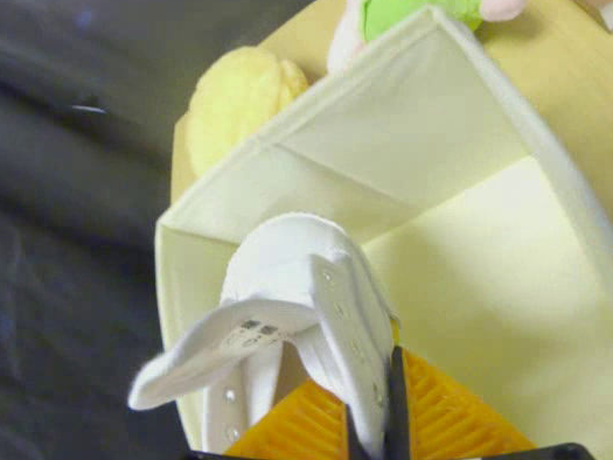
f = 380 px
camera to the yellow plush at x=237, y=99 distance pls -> Approx. 36.5 cm.
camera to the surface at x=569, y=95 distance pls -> Approx. 22.6 cm.
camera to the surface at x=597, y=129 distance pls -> Approx. 21.0 cm.
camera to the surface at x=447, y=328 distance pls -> Approx. 25.6 cm.
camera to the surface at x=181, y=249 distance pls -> Approx. 24.0 cm.
